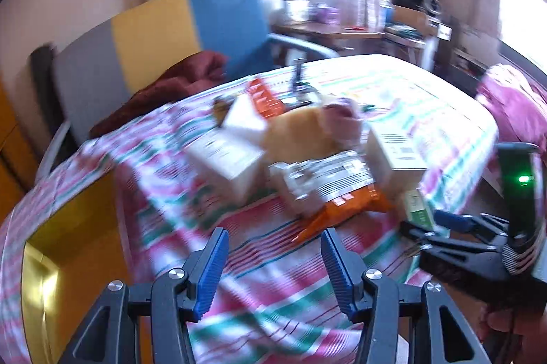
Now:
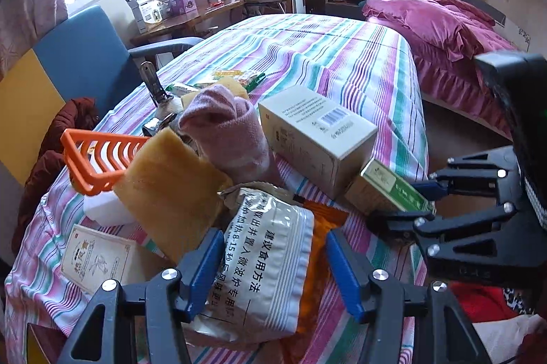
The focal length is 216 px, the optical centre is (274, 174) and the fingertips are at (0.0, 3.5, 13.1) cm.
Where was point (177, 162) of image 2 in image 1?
[312, 126]
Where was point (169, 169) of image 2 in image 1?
[306, 127]
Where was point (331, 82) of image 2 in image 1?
[416, 131]
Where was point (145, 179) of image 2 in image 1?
[290, 125]
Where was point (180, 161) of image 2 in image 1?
[314, 126]
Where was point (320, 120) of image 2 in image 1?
[397, 148]
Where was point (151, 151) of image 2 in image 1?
[301, 114]
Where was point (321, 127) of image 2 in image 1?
[395, 151]
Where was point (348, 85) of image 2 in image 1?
[428, 138]
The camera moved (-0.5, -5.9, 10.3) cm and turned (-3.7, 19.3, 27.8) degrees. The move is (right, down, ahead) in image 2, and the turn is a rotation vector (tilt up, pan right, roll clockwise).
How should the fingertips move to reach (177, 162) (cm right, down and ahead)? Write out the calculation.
Match in image 1: (312, 126)
Lens distortion: small
Corrected for the turn = (312, 126) rotated by (3.7, -19.3, -27.8) degrees = (210, 116)
Shift in y = 116 - 162 = -46 px
Pixels from centre = 116 - 174 = -58 px
Depth = (focal length * move down - pixels from centre * move ahead) / shift = (216 * (-5.9) - (-58) * 10.3) / (-46) = (-1274.4 - (-597.4)) / (-46) = -677 / (-46) = 14.7 cm
Right of the camera ~ -7.1 cm
Down from the camera ~ -0.8 cm
From the fingertips = (right, down, depth) - fingertips = (-7.1, -0.8, 14.7) - (0.0, 3.5, 13.1) = (-7.1, -4.3, 1.6) cm
Would closing now pinch that exact spot? no
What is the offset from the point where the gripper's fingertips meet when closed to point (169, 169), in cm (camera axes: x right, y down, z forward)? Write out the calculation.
Match in image 1: (306, 127)
Lens distortion: small
Corrected for the turn = (306, 127) rotated by (3.7, -19.3, -27.8) degrees = (205, 119)
Shift in y = 119 - 169 = -50 px
Pixels from centre = 119 - 174 = -55 px
Depth = (focal length * move down - pixels from centre * move ahead) / shift = (216 * (-5.9) - (-55) * 10.3) / (-50) = (-1274.4 - (-566.5)) / (-50) = -707.9 / (-50) = 14.2 cm
Right of the camera ~ -7.6 cm
Down from the camera ~ -0.4 cm
From the fingertips = (right, down, depth) - fingertips = (-7.6, -0.4, 14.2) - (0.0, 3.5, 13.1) = (-7.6, -3.9, 1.1) cm
Would closing now pinch that exact spot? no
